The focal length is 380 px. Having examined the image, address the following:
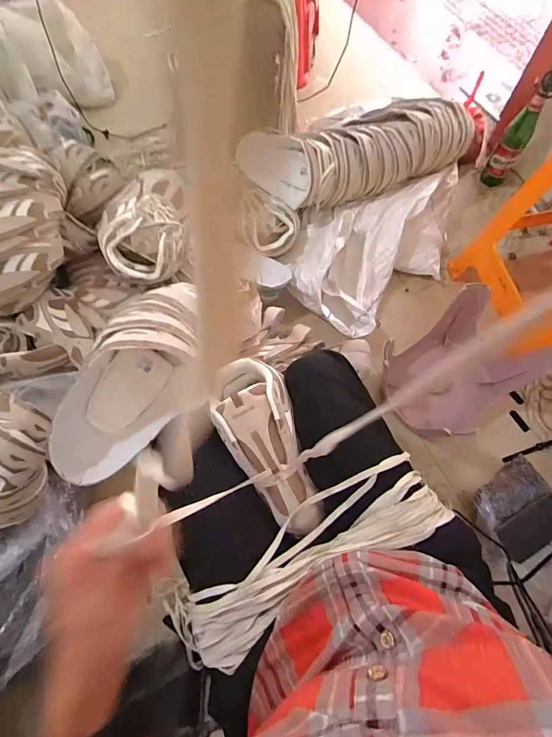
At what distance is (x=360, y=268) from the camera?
1.056 meters

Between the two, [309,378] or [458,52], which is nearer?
[309,378]

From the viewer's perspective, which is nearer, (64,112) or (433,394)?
(433,394)

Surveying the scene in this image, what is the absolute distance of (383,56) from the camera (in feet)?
4.686

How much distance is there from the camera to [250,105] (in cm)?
112.7

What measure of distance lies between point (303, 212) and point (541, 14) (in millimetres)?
1706

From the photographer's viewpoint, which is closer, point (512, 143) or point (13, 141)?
point (13, 141)

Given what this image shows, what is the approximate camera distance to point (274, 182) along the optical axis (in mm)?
1091

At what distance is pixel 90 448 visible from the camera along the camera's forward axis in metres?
0.544

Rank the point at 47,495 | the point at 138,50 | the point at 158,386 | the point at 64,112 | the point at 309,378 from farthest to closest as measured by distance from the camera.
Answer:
the point at 138,50, the point at 64,112, the point at 47,495, the point at 309,378, the point at 158,386

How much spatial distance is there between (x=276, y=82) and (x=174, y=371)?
91.6 centimetres

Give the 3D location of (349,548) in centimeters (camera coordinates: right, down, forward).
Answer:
(8.9, 21.9, 46.1)

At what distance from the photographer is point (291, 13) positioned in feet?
3.112

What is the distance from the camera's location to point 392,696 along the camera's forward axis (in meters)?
0.221

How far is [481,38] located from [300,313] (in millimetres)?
1551

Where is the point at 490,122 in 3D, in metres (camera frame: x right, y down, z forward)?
(0.716, -0.822, 1.287)

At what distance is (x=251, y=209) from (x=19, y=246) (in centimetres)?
55.5

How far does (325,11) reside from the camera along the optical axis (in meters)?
1.582

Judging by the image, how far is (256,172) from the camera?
1.084 m

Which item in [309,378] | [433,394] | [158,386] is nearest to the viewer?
[158,386]

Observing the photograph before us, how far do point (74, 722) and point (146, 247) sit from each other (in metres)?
0.738

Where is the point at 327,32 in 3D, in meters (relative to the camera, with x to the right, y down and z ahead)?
(0.205, -1.349, 1.540)

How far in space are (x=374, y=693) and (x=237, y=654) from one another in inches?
10.16
